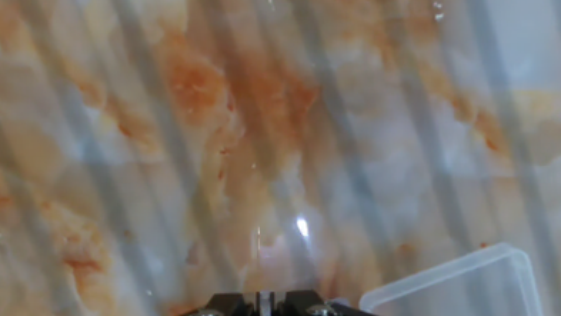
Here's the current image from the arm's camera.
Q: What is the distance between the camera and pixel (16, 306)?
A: 331 millimetres
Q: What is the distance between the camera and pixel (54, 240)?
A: 325 millimetres
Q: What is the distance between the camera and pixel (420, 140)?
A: 324 millimetres
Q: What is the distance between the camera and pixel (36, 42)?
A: 304 millimetres
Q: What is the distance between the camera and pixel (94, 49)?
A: 306 millimetres
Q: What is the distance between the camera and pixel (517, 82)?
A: 320 millimetres
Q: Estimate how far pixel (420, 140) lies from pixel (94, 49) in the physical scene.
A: 166 millimetres
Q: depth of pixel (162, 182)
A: 321 millimetres
